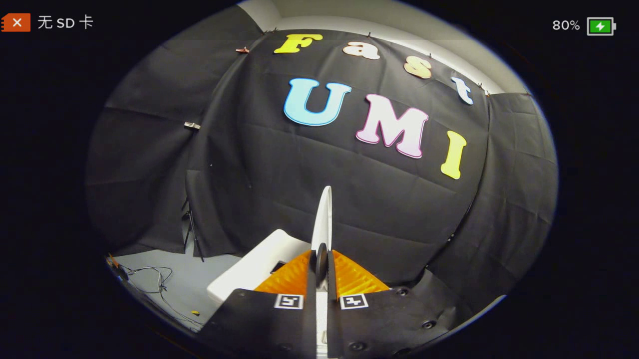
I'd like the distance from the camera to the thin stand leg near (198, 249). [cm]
93.5
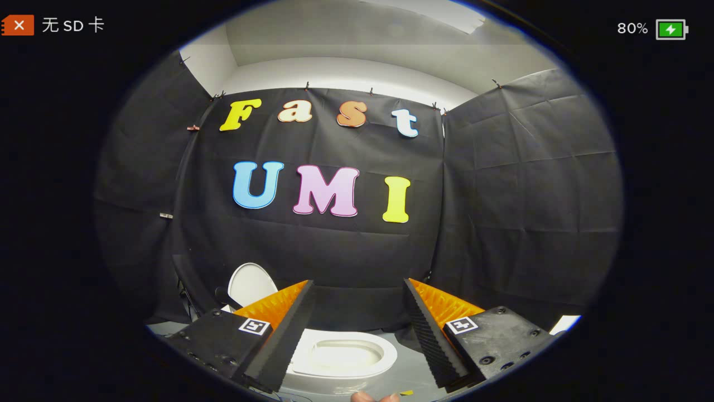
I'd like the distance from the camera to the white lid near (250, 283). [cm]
43.8
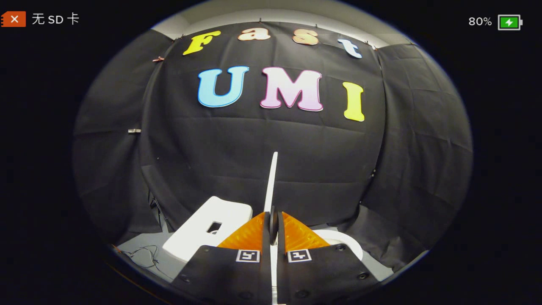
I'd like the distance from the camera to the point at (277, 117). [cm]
78.2
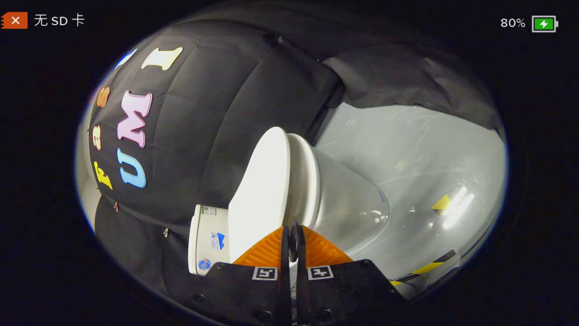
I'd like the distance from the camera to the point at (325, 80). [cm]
79.3
